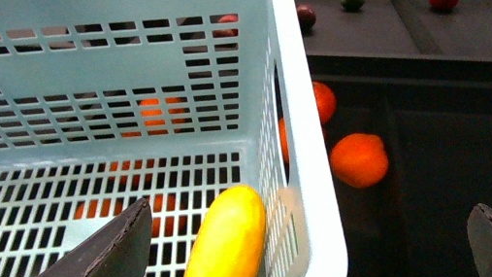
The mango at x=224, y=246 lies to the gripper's left.
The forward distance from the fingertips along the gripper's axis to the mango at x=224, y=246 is 12.6 centimeters.
